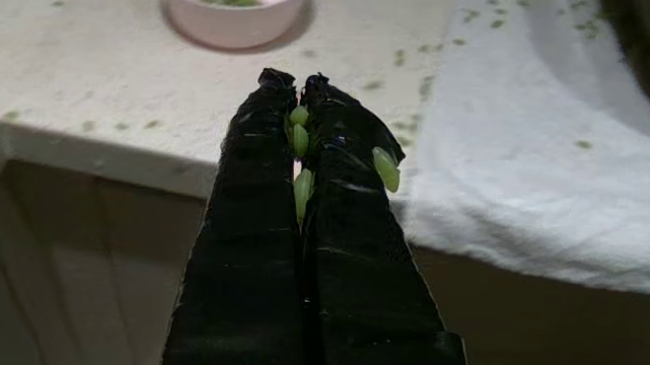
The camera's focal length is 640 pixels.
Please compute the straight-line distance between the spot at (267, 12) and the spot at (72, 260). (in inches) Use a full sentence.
Measured point to point, the spot at (267, 12) and the spot at (72, 260) are 11.2 in apart.

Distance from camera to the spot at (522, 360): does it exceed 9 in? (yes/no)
Yes.

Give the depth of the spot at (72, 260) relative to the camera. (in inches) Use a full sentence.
In camera coordinates, the spot at (72, 260) has a depth of 21.3 in.

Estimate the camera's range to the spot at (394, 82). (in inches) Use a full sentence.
From where the picture was taken, the spot at (394, 82) is about 18.0 in away.

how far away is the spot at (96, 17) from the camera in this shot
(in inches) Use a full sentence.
The spot at (96, 17) sits 18.2 in from the camera.

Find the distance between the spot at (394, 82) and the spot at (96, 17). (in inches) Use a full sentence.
The segment joining the spot at (394, 82) and the spot at (96, 17) has a length of 8.9 in.

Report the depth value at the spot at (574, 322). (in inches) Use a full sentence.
The image puts the spot at (574, 322) at a depth of 19.3 in.

